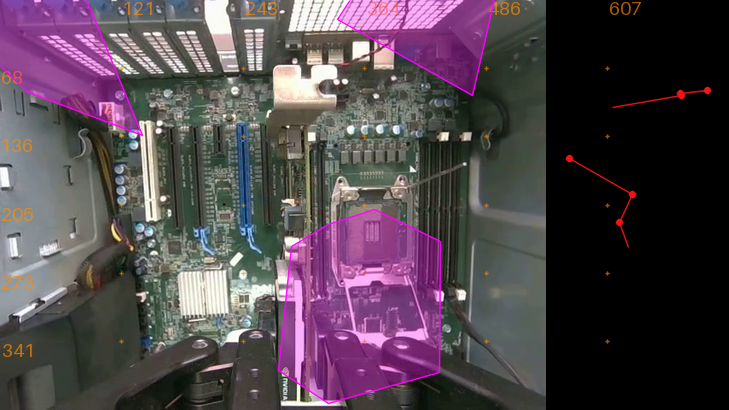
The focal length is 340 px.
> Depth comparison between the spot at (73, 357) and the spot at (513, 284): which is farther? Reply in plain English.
The spot at (513, 284) lies farther out.
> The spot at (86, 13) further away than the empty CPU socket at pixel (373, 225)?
Nope.
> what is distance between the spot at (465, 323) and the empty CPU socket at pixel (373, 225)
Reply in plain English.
Straight line: 11.2 cm.
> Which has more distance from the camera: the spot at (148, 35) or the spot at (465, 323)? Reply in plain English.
The spot at (465, 323) is the farther one.
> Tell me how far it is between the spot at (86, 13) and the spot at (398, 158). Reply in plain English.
Estimated: 24.9 cm.
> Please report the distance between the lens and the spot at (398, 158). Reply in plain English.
I'd say 29.5 cm.
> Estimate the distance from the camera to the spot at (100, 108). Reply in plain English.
About 26.6 cm from the camera.
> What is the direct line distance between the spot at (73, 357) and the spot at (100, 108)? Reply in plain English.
Approximately 18.3 cm.
